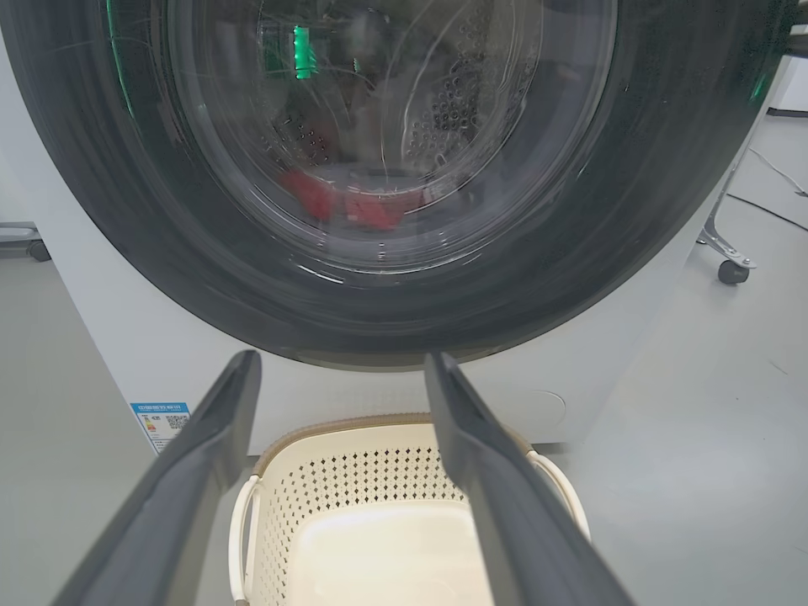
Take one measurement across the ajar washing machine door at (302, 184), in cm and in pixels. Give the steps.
Real size: about 43.7 cm
Edge pixels: (67, 184), (714, 184)
Size in the image = 714 - 67 = 647 px
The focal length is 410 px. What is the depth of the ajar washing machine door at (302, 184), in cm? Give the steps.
Distance from the camera = focal length * real size / size in the image = 410 * 43.7 / 647 = 27.7 cm
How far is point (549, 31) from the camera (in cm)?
27.9
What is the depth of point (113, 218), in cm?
28.8
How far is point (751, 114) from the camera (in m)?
0.240
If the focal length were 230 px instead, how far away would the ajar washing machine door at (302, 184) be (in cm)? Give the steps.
Distance from the camera = focal length * real size / size in the image = 230 * 43.7 / 647 = 15.5 cm
